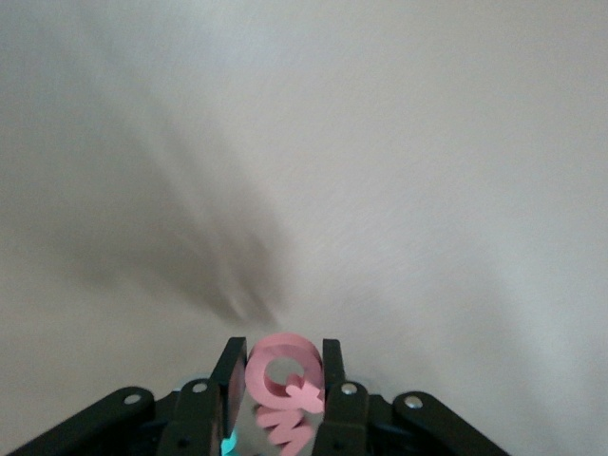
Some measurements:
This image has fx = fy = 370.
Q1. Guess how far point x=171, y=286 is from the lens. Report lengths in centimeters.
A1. 19.6 centimeters

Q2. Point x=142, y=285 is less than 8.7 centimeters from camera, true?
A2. no

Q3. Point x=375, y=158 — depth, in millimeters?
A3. 195 millimeters

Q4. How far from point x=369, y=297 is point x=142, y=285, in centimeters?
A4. 12.4 centimeters

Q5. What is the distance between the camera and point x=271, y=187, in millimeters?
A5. 191 millimeters

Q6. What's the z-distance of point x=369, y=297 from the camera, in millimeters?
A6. 211 millimeters

